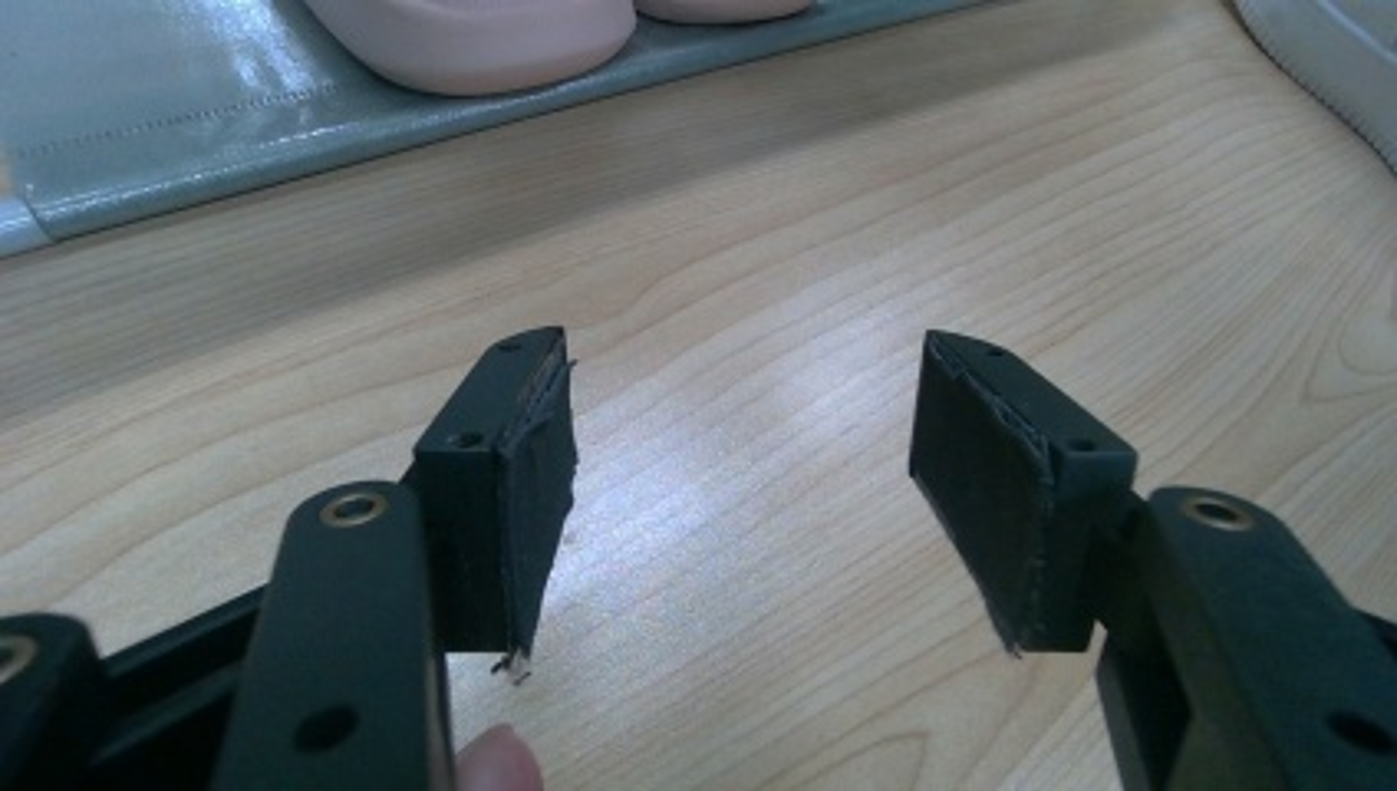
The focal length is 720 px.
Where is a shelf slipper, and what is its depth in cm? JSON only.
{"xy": [459, 47], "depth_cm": 18.7}
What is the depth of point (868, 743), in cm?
14.7
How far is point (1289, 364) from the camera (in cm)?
23.4
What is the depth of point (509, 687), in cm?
13.9
